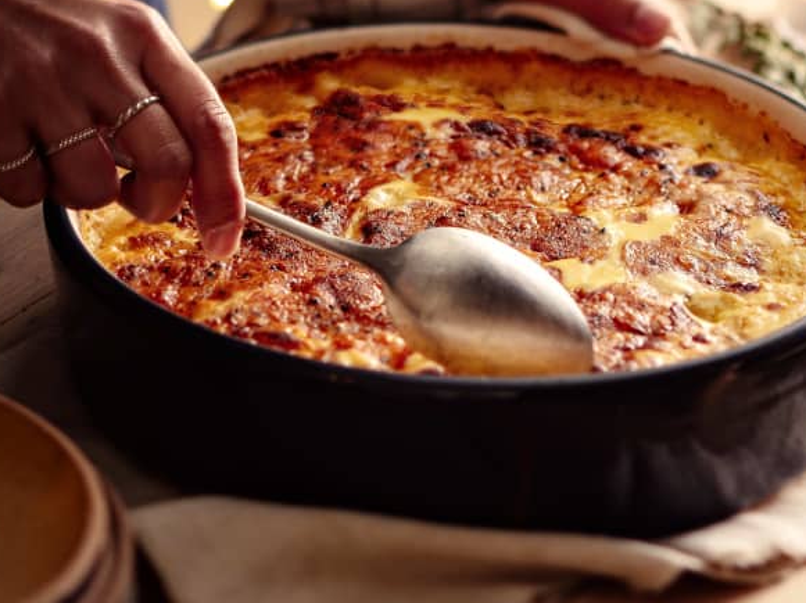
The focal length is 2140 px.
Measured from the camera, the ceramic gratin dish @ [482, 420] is 66.5 centimetres away.
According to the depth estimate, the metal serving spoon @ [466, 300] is 70.7 centimetres from the camera.
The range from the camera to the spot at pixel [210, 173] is 72.8 centimetres.
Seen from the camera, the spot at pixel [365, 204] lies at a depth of 81.3 centimetres.
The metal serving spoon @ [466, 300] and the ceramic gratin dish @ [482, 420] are 5.5 centimetres apart.
